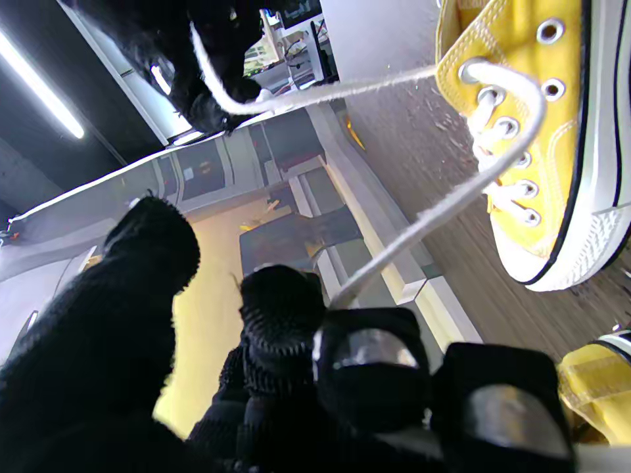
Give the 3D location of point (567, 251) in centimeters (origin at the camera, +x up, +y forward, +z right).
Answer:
(-0.8, 19.0, 13.1)

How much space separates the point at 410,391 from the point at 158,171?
43.11 inches

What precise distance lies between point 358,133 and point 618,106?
70.2 cm

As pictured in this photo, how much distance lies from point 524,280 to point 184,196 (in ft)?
2.784

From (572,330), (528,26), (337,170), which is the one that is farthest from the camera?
(337,170)

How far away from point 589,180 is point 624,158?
0.015m

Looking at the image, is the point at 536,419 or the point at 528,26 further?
the point at 528,26

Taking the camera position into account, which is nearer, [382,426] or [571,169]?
[382,426]

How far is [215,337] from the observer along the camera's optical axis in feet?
2.030

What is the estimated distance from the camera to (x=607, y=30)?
0.445 feet

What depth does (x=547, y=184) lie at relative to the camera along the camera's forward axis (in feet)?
0.575

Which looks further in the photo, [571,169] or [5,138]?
[5,138]

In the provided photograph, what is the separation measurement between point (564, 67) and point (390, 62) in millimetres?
369

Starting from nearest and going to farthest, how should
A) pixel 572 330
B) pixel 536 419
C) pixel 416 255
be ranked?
pixel 536 419 < pixel 572 330 < pixel 416 255

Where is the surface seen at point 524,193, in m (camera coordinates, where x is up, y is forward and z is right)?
(0.022, 0.187, 0.106)

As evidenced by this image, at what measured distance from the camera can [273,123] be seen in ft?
3.408

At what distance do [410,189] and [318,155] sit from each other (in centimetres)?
35.2

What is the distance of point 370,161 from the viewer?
2.611ft

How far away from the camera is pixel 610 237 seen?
0.596ft

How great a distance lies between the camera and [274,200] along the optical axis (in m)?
0.822

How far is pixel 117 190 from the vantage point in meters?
1.021

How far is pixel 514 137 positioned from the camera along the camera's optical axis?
6.92 inches

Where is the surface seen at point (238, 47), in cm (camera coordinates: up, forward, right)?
(9.7, 18.9, -4.0)
